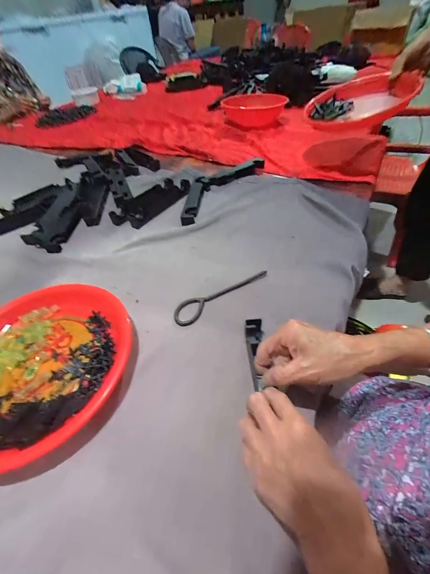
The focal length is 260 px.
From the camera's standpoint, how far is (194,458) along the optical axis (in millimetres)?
294

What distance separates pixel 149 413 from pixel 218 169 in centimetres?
66.5

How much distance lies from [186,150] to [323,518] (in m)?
0.944

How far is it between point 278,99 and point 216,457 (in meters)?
1.133

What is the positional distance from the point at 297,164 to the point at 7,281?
2.544ft

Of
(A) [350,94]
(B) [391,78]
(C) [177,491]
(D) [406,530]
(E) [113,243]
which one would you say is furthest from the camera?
(A) [350,94]

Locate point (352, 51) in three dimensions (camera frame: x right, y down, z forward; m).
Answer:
(1.026, -1.758, 1.927)

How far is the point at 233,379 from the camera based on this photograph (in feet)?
1.136

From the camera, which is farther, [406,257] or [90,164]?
[406,257]

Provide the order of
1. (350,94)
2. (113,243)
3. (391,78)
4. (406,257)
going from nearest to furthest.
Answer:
(113,243), (391,78), (350,94), (406,257)

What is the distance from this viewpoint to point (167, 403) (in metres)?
0.332

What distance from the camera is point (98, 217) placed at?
2.017 feet

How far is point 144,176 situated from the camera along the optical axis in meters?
0.772

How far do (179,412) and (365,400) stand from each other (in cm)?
27.9

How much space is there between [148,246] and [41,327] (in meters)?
0.239

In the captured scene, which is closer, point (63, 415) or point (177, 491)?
point (177, 491)

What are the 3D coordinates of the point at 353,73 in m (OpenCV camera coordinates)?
(0.723, -1.117, 1.351)

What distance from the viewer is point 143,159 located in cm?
81.2

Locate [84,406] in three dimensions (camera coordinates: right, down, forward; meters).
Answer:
(-0.159, 0.146, 0.314)

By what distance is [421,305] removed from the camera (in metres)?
1.013

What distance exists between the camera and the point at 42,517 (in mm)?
259

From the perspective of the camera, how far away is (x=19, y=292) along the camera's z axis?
48.4cm

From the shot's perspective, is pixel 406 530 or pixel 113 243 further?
pixel 113 243
